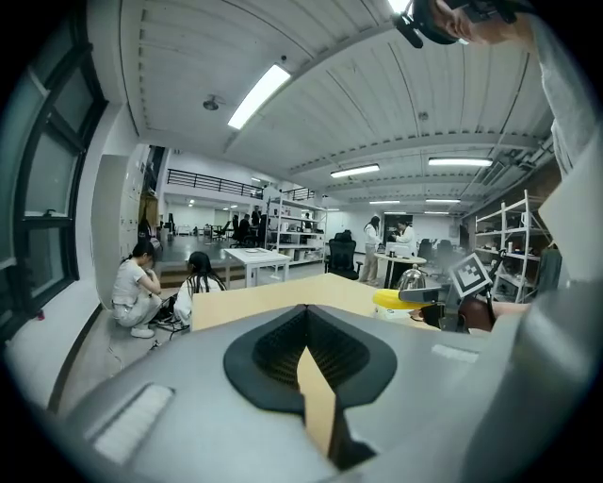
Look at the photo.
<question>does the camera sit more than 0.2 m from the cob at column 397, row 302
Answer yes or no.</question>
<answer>Yes.</answer>
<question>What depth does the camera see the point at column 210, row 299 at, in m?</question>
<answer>0.56 m.</answer>
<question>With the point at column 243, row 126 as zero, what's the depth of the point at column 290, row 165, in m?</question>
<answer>1.78 m.</answer>
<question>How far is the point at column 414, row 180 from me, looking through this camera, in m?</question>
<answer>3.25 m.</answer>
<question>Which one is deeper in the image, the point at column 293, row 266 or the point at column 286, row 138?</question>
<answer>The point at column 293, row 266.</answer>
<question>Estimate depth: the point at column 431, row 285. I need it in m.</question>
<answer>2.71 m.</answer>
